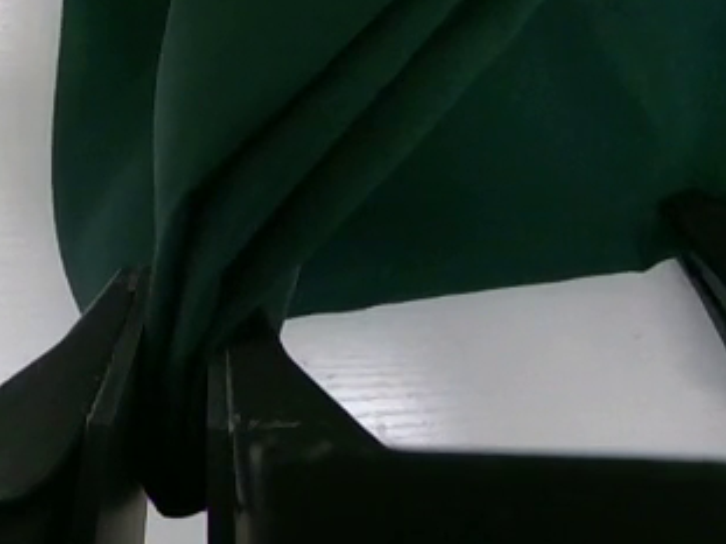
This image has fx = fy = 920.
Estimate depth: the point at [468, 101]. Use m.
0.300m.
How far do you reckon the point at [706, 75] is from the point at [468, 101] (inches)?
3.5in.
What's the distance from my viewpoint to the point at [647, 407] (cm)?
39.7cm.
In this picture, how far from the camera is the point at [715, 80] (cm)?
33.3cm.
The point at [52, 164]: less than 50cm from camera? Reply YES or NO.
YES.
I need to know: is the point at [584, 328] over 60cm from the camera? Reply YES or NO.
NO.
